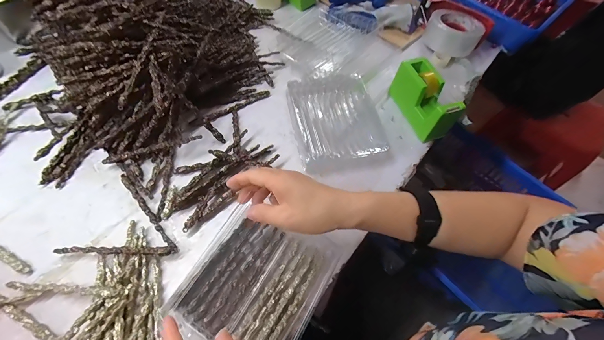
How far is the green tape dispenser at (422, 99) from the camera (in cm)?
48.6
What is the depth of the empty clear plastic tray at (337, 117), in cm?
48.8
